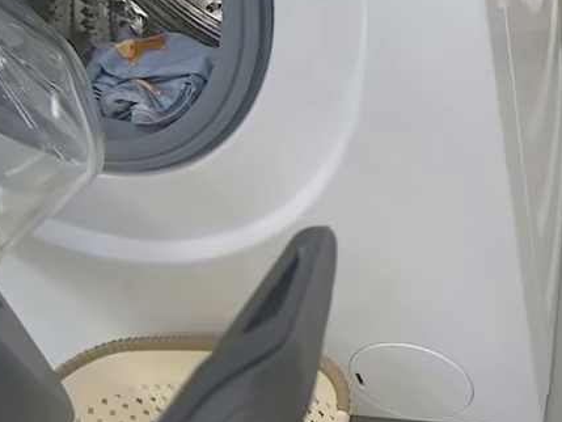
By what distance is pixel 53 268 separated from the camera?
60.0 centimetres

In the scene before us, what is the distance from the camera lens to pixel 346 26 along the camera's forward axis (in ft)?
1.185

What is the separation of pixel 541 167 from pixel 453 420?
223 millimetres

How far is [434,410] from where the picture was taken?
53.5cm

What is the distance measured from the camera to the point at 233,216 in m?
0.500

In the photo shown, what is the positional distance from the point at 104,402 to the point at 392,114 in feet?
1.293

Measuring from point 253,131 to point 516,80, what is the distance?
179 millimetres

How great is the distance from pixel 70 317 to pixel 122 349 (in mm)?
72

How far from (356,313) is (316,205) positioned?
103mm

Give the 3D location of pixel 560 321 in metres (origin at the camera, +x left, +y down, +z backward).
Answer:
(-0.273, 0.113, -0.608)

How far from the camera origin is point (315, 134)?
0.421 metres

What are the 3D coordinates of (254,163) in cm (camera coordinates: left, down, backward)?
(1.7, -3.4, -46.1)

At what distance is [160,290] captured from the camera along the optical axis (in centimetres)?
56.5

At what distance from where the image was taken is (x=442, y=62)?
33.3 cm

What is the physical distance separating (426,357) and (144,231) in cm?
24.2

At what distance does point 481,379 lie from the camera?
491 millimetres

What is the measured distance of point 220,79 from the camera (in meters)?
0.422

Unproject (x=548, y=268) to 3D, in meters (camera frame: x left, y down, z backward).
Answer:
(-0.231, 0.053, -0.535)
